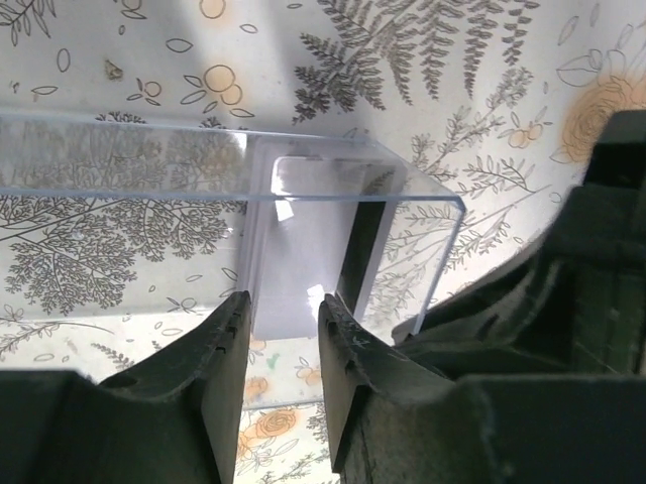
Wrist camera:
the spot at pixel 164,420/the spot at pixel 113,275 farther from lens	The spot at pixel 113,275.
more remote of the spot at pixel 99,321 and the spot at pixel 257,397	The spot at pixel 257,397.
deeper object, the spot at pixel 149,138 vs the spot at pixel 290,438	The spot at pixel 290,438.
